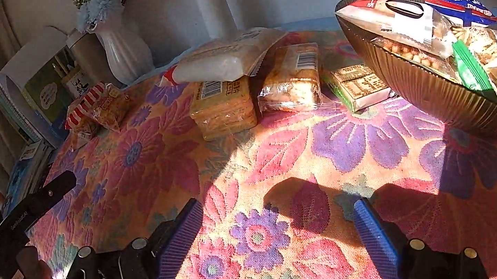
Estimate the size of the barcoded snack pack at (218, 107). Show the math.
Real span: about 5.5 cm
Edge pixels: (189, 114), (252, 101)
Apparent span = sqrt((252 - 189)^2 + (114 - 101)^2) = 64 px
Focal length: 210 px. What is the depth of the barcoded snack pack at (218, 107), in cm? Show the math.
Distance = focal length * real span / apparent span = 210 * 5.5 / 64 = 18.0 cm
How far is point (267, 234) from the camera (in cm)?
13.0
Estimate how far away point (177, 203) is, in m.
0.160
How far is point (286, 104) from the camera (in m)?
0.183
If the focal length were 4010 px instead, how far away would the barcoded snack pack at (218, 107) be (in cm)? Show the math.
Distance = focal length * real span / apparent span = 4010 * 5.5 / 64 = 344.6 cm
